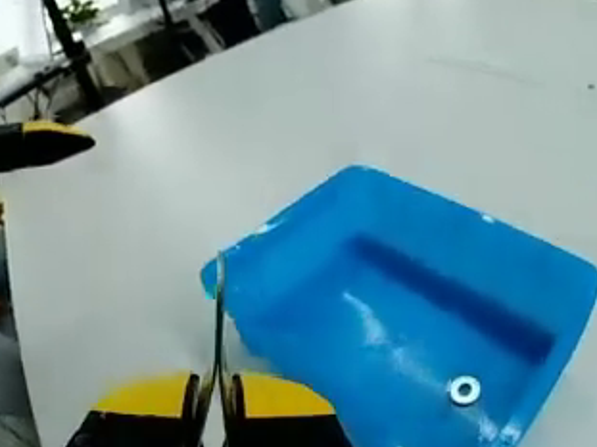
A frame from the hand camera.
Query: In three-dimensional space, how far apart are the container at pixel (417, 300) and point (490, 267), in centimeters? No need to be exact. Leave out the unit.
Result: 5
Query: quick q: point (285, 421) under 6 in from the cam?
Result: yes
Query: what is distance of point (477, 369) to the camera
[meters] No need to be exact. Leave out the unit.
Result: 0.18
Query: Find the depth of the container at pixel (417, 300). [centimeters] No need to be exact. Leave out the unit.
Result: 22
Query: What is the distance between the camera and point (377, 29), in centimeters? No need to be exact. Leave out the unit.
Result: 66
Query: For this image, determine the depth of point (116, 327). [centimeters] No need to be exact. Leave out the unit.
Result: 25
